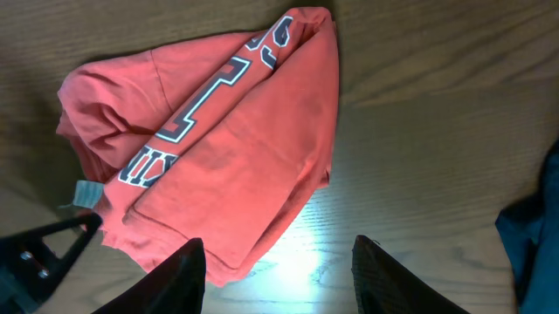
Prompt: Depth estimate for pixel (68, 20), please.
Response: approx. 0.305 meters

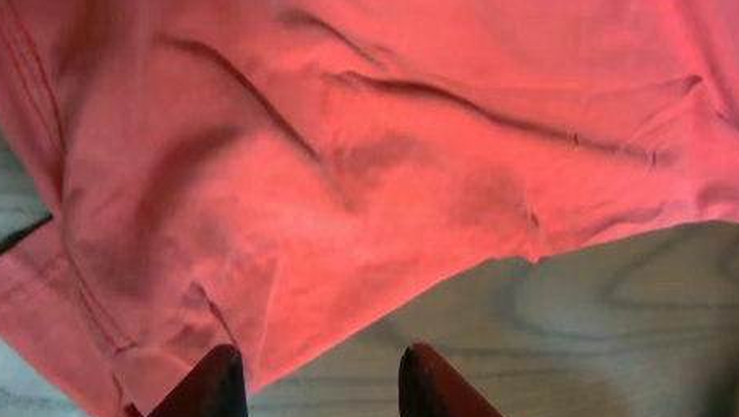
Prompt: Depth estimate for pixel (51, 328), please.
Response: approx. 0.186 meters

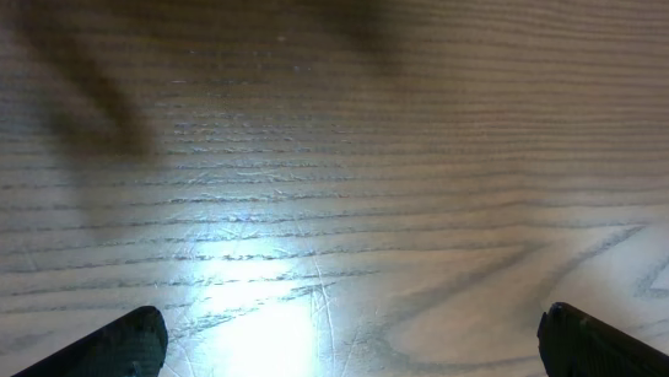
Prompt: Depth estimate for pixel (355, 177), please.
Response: approx. 0.160 meters

